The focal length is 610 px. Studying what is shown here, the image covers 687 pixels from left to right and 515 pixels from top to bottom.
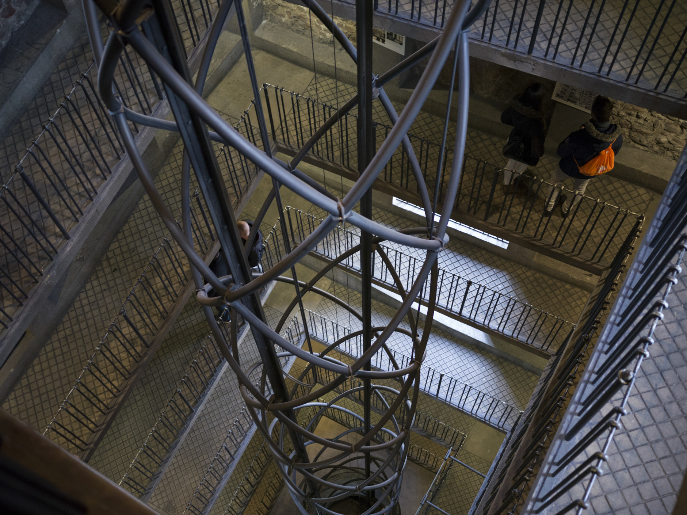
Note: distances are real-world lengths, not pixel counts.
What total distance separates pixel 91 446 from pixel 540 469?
3.93 m

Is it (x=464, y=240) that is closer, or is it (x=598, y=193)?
(x=598, y=193)

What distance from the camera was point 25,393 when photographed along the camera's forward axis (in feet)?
17.9

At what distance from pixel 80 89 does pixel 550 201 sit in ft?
13.7

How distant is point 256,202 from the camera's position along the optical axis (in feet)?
26.4

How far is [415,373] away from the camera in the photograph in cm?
273

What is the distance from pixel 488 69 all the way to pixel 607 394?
177 inches

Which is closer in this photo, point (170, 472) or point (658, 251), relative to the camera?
point (658, 251)

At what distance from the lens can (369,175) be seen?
151 centimetres

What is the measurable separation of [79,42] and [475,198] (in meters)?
3.81

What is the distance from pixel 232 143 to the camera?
1.50m

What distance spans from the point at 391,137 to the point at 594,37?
371 cm

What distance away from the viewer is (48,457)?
29 cm

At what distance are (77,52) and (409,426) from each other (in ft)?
14.2

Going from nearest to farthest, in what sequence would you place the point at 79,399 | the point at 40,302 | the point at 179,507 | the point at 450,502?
the point at 40,302
the point at 79,399
the point at 179,507
the point at 450,502

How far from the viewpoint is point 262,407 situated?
278 centimetres

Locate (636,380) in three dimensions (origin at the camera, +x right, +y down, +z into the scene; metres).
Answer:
(1.20, 0.50, 2.49)

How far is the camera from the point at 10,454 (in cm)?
27

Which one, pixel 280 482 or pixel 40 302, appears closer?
pixel 40 302

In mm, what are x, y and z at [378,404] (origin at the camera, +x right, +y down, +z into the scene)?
(451, 1873, 7785)

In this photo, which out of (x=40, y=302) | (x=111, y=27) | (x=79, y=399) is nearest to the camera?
(x=111, y=27)

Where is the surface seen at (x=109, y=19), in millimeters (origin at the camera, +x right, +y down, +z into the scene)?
(-558, -566, 1470)

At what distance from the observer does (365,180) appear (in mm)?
1511
